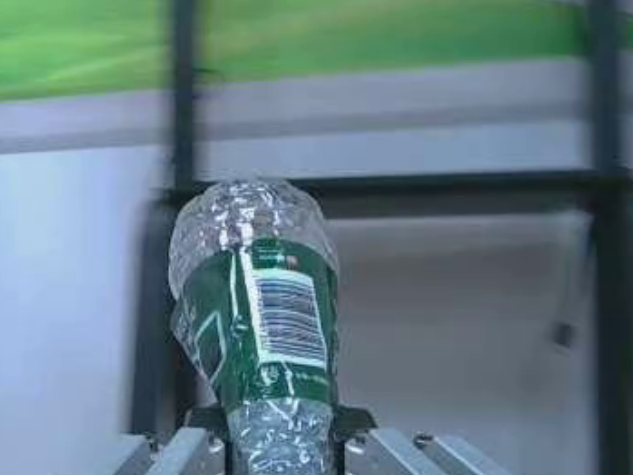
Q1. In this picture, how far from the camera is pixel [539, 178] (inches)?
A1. I'd estimate 22.3 in.

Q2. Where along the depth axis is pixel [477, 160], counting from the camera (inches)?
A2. Roughly 30.8 in.

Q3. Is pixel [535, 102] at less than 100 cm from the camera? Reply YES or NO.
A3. YES

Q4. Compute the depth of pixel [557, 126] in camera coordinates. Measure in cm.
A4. Somewhere near 77.7 cm.

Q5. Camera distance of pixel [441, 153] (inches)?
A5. Depth: 31.0 in.

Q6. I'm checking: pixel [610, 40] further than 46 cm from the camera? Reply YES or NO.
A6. YES

